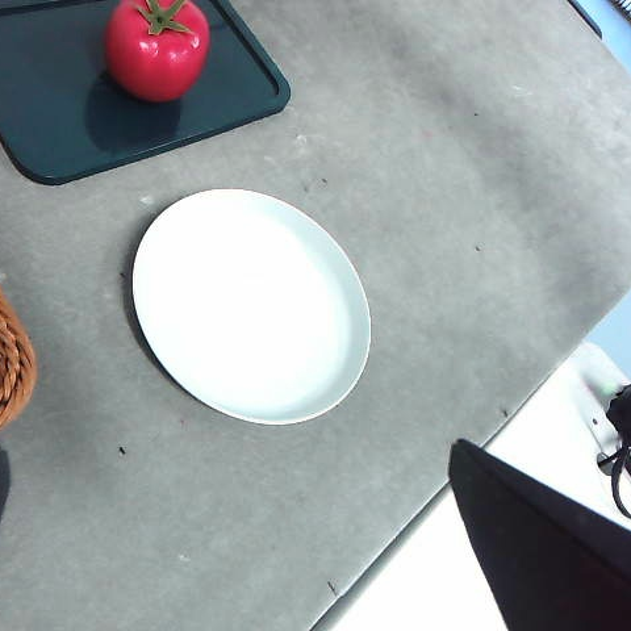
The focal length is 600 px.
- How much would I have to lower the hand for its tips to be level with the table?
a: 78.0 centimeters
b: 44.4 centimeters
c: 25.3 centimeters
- c
